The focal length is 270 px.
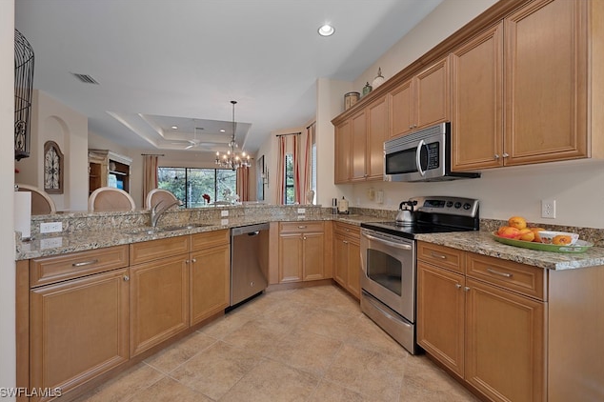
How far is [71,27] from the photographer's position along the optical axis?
103 inches

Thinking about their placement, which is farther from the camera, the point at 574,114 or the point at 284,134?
the point at 284,134

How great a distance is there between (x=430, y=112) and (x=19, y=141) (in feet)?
11.7

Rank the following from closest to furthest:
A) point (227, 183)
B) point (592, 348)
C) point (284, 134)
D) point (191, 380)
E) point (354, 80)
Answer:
point (592, 348), point (191, 380), point (354, 80), point (284, 134), point (227, 183)

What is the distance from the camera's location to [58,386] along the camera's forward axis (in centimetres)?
145

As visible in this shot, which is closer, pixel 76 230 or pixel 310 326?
pixel 76 230

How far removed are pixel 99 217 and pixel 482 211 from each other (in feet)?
9.75

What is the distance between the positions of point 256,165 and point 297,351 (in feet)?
27.0

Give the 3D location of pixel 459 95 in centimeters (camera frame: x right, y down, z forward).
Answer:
(112, -75, 193)

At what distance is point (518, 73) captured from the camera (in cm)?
154

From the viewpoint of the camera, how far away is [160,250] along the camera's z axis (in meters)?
1.98

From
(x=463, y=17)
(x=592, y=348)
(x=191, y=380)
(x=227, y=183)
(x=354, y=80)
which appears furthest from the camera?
(x=227, y=183)

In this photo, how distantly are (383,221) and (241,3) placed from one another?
2.43 metres

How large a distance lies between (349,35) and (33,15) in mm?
2927

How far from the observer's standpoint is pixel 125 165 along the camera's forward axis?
8.26 metres

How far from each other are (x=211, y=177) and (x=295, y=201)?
473 centimetres

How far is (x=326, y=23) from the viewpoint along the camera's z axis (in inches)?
101

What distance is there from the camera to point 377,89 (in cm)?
284

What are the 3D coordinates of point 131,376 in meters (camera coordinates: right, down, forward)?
(-1.10, 1.14, 1.75)

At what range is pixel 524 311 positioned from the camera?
1.27m

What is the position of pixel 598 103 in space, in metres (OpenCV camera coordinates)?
(1.39, -0.46, 1.27)

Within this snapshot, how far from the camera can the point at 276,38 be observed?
2807mm

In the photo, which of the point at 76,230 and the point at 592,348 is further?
the point at 76,230
